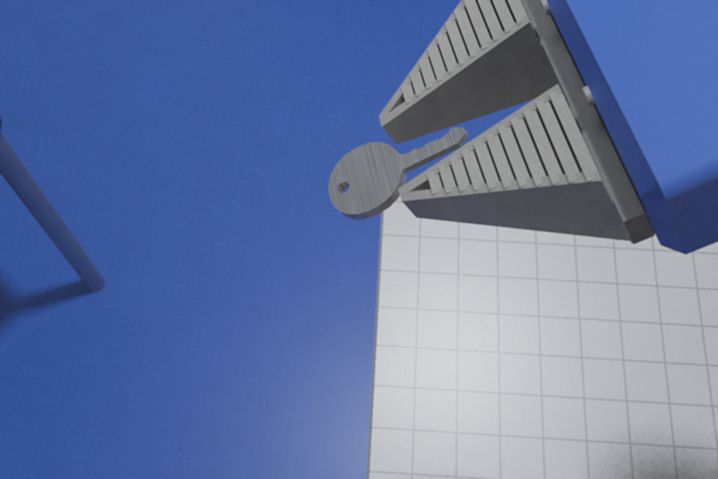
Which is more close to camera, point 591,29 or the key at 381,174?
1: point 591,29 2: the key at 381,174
1

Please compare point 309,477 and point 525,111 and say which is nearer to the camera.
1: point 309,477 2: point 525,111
2

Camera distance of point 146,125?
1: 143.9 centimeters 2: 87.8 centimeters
1

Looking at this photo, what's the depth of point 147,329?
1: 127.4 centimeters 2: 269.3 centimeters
1

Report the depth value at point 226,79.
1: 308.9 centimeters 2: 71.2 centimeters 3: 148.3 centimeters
3

